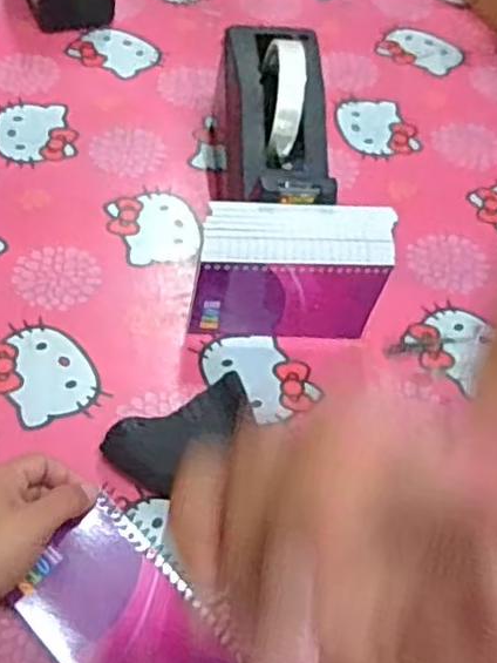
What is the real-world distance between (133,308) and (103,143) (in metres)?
0.186

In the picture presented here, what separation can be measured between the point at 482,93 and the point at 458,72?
36 mm

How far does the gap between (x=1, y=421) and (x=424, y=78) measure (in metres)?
0.555

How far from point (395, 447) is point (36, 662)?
0.923ft

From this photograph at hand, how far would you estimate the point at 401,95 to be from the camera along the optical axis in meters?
0.757

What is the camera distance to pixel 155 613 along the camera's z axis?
410 millimetres

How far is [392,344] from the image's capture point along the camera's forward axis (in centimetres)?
57.1

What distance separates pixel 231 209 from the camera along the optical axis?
1.685 ft

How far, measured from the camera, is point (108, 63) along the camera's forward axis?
0.719 meters

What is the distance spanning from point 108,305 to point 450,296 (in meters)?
0.273

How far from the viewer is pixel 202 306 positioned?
1.728ft

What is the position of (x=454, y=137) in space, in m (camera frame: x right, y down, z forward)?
(0.189, -0.180, 0.730)

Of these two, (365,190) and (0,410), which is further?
(365,190)

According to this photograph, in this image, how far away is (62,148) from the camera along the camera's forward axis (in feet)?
2.094

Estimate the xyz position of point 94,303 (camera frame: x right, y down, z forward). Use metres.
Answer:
(-0.118, -0.021, 0.548)

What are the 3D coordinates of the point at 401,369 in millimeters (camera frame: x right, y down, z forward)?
(111, 29, 560)

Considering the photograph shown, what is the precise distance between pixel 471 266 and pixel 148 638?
1.314 ft

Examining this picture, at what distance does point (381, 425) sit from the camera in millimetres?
540

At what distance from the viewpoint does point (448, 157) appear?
2.336ft
